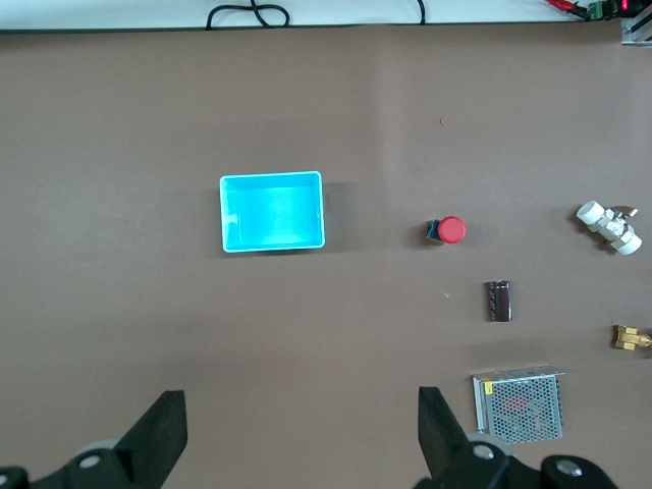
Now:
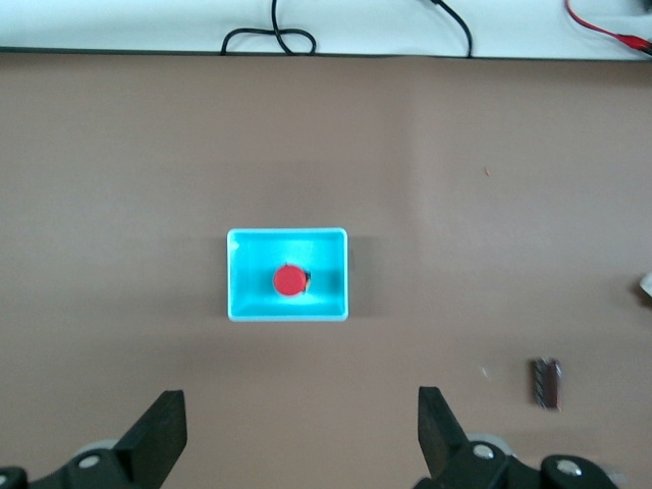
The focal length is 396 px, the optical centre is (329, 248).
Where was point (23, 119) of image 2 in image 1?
[36, 92]
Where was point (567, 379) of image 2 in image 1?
[517, 298]
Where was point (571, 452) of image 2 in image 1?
[521, 360]
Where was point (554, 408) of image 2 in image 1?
[506, 322]
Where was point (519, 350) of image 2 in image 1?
[475, 275]
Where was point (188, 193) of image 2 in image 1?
[184, 151]
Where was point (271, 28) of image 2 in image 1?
[249, 4]
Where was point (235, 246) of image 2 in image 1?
[227, 190]
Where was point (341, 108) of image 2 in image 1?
[314, 72]
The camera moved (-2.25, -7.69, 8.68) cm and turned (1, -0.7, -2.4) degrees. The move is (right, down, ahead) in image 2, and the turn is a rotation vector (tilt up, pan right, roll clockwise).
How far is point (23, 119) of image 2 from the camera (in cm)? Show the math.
In image 1: (36, 92)
Lens distortion: small
Corrected for the turn = (36, 92) rotated by (-1, 0.7, 2.4) degrees = (52, 89)
Disparity in y = 89 - 119 = -30 px
Pixels from centre = 89 - 248 = -159 px
Depth = (focal length * move down - pixels from centre * move ahead) / disparity = (396 * (-7.69) - (-159) * 8.68) / (-30) = (-3045.24 - (-1380.12)) / (-30) = -1665.12 / (-30) = 55.5 cm
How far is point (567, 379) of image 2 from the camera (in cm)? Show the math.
In image 1: (517, 298)
Lens distortion: small
Corrected for the turn = (517, 298) rotated by (-1, 0.7, 2.4) degrees = (521, 313)
Disparity in y = 313 - 379 = -66 px
Pixels from centre = 313 - 248 = 65 px
Depth = (focal length * move down - pixels from centre * move ahead) / disparity = (396 * (-7.69) - 65 * 8.68) / (-66) = (-3045.24 - 564.2) / (-66) = -3609.44 / (-66) = 54.7 cm
